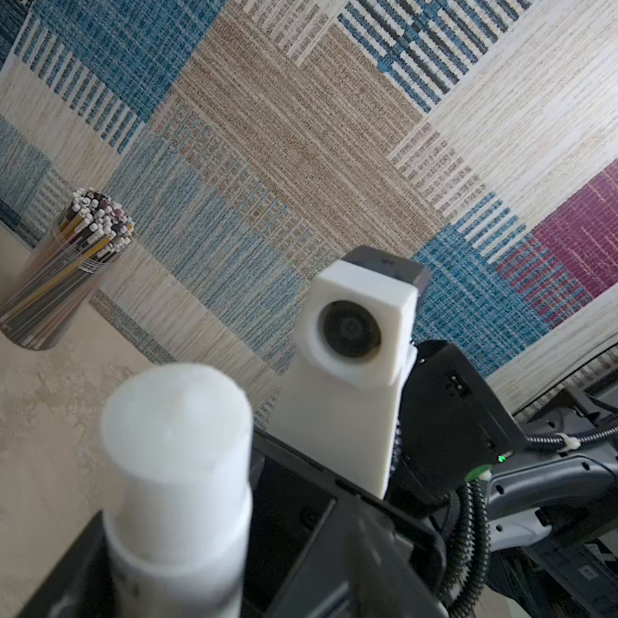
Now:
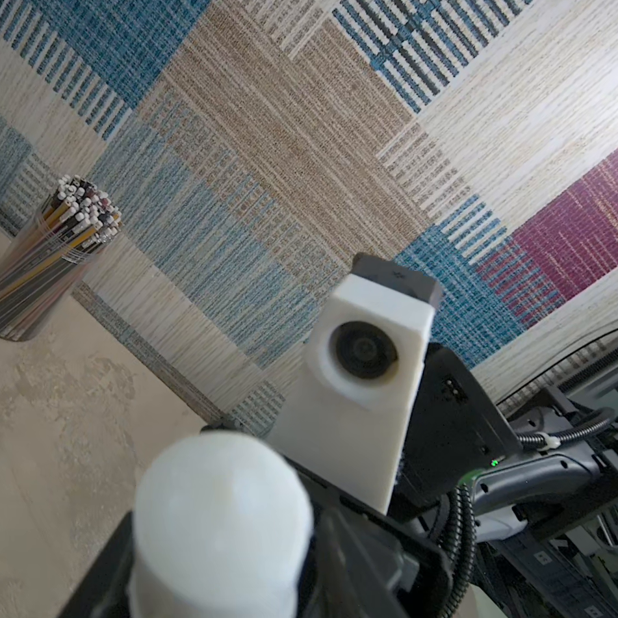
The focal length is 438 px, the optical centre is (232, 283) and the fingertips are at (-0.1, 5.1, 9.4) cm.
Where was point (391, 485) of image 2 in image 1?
[387, 471]
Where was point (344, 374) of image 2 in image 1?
[333, 354]
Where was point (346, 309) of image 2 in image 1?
[331, 289]
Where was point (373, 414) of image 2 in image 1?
[361, 392]
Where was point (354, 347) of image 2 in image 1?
[341, 327]
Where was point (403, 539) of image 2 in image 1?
[395, 519]
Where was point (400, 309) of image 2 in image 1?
[384, 288]
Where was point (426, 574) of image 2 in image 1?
[420, 555]
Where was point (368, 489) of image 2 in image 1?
[363, 474]
